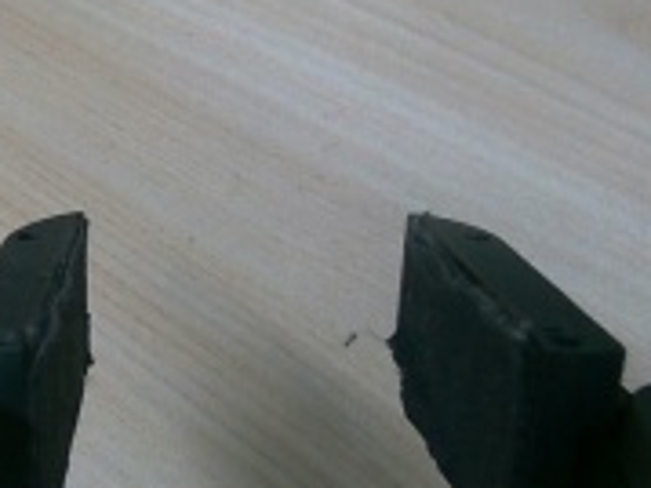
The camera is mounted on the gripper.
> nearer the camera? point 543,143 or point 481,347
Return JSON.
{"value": "point 481,347"}
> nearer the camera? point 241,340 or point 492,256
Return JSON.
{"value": "point 492,256"}
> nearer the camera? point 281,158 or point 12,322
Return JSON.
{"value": "point 12,322"}
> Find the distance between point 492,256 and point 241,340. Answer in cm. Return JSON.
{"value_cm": 5.9}
